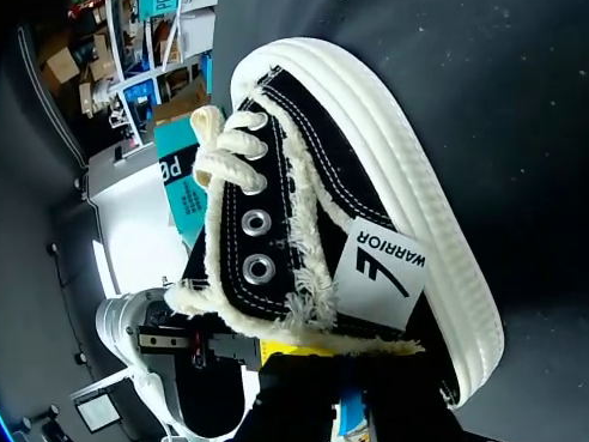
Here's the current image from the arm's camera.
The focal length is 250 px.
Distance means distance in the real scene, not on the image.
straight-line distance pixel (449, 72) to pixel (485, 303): 3.9 inches.
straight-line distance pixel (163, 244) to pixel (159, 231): 7.8 inches.
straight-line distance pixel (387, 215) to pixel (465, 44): 3.0 inches.
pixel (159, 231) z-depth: 127.9 inches.
